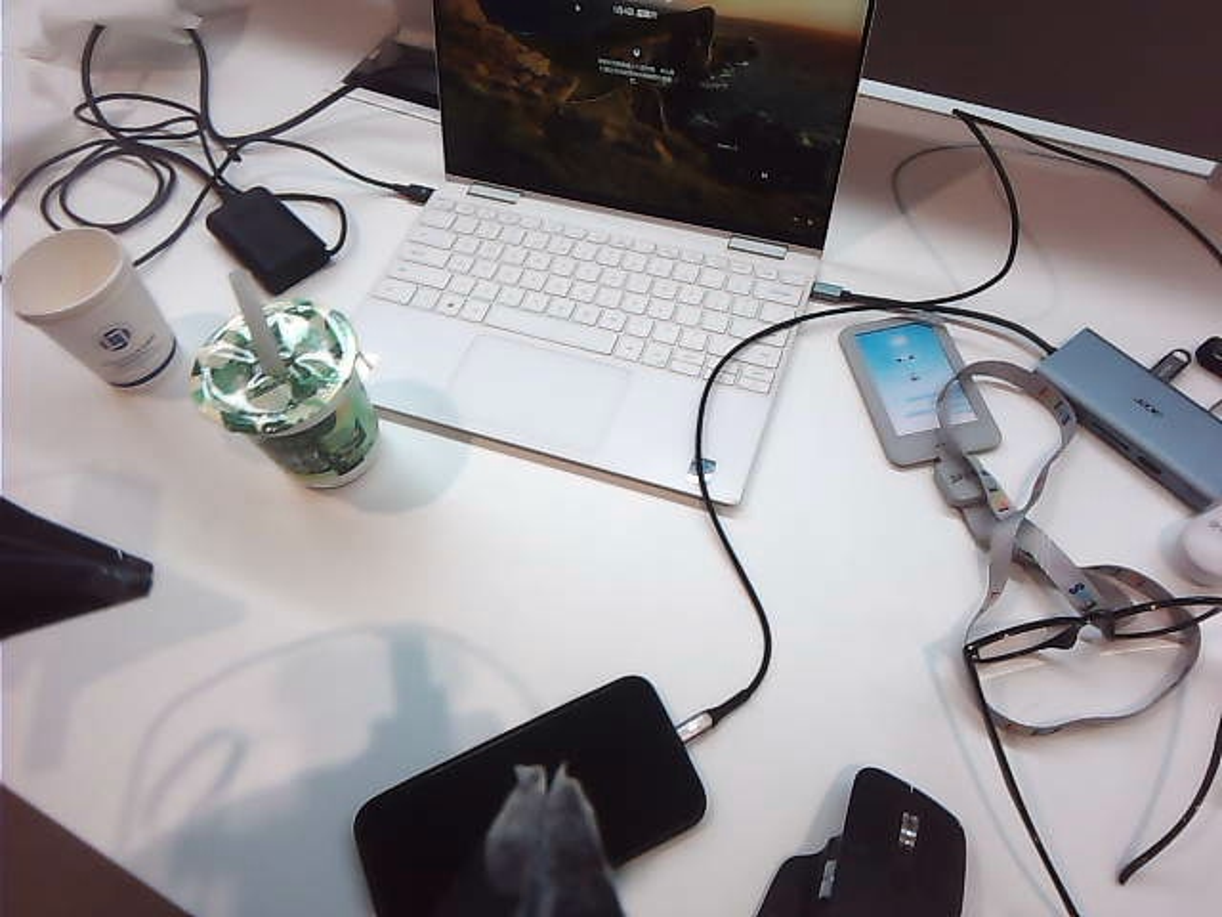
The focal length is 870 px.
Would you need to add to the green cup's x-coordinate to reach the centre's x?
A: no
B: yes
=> B
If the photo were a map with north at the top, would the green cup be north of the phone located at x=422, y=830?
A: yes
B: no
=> A
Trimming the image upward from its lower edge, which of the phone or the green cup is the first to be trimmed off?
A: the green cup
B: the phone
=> B
